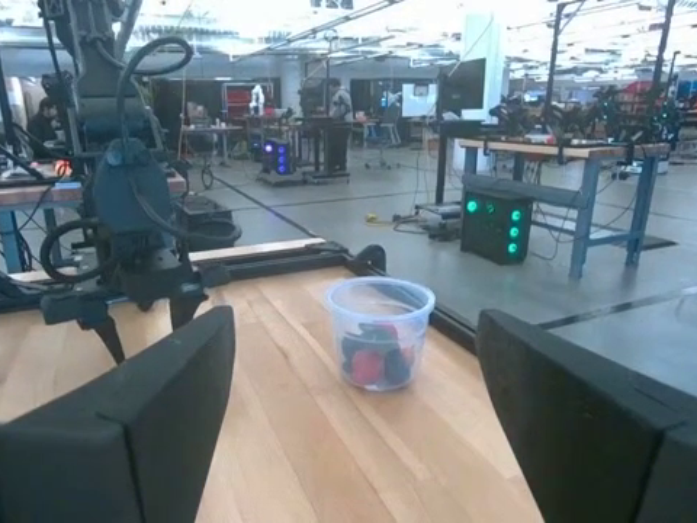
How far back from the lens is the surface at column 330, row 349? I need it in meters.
Somewhere near 0.531 meters.

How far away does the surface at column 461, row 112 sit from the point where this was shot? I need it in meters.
3.583 meters from the camera.

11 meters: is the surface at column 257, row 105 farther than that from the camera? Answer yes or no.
No

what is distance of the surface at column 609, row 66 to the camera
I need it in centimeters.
About 408.6 centimeters from the camera.

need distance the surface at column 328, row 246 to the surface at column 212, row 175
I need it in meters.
I get 4.678 meters.

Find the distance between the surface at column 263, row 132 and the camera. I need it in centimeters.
Depth: 515.0 centimeters.

